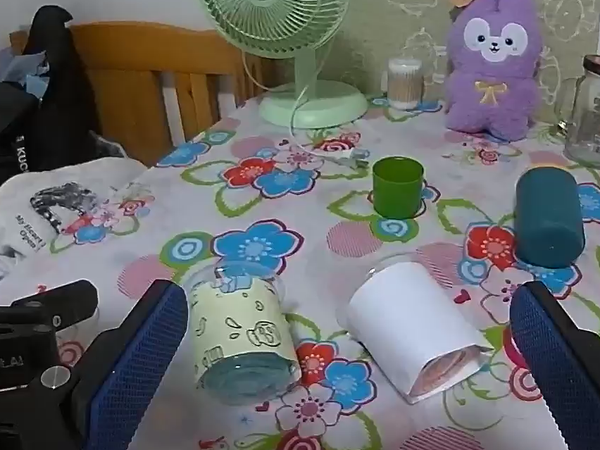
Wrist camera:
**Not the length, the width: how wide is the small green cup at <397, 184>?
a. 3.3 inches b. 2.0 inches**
b

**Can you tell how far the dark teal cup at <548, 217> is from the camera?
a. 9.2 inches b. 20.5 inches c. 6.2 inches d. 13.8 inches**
d

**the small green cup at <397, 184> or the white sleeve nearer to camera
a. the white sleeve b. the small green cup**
a

